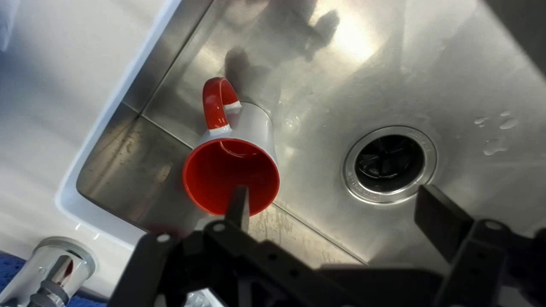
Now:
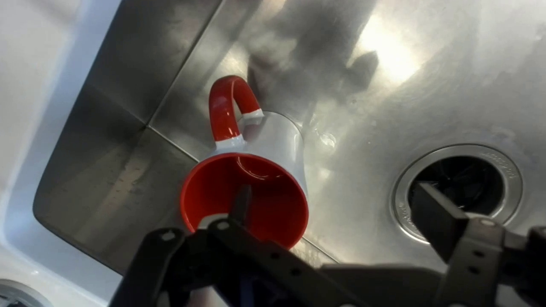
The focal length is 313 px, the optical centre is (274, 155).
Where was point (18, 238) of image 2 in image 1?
[69, 204]
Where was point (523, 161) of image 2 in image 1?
[436, 138]
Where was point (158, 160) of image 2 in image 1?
[153, 143]
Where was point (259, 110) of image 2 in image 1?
[237, 102]
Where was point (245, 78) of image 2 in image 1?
[225, 76]
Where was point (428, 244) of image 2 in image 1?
[371, 203]
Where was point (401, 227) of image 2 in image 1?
[350, 191]
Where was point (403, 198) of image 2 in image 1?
[351, 169]
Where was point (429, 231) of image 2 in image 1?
on the gripper
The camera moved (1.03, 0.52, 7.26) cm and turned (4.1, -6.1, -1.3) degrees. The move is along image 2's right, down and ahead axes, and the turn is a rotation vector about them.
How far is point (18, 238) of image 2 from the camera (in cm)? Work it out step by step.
Same point in image 1: (69, 204)
Lens distortion: small
Corrected for the turn = (69, 204) rotated by (-4.1, 6.1, 1.3) degrees = (110, 219)
Shift in x = 110 - 18 = 92 px
Pixels from centre = 110 - 274 = -164 px
Depth = (focal length × move right - pixels from centre × move ahead) / shift = (313 × 1.03 - (-164) × 7.26) / 92 = (322.39 - (-1190.64)) / 92 = 1513.03 / 92 = 16.4 cm
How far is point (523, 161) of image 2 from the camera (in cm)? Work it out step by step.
Same point in image 1: (436, 138)
Lens distortion: small
Corrected for the turn = (436, 138) rotated by (-4.1, 6.1, 1.3) degrees = (481, 164)
Shift in x = 481 - 523 = -42 px
Pixels from centre = 481 - 274 = 207 px
Depth = (focal length × move right - pixels from centre × move ahead) / shift = (313 × 1.03 - 207 × 7.26) / (-42) = (322.39 - 1502.82) / (-42) = -1180.43 / (-42) = 28.1 cm
